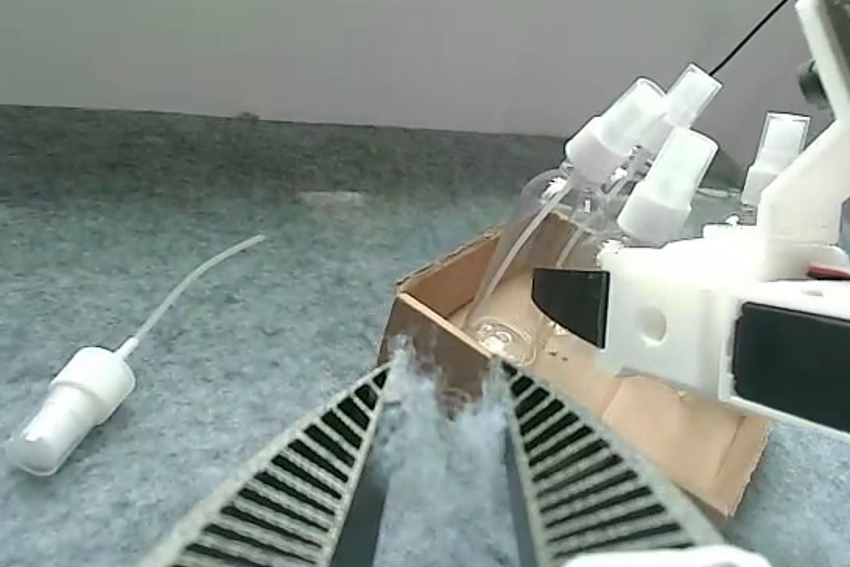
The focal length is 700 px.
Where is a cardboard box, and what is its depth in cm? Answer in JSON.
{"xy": [709, 449], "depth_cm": 34.2}
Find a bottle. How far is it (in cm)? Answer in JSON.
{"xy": [559, 207], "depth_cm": 30.7}
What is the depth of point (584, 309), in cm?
22.0
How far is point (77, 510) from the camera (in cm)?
22.2
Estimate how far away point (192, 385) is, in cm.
27.7
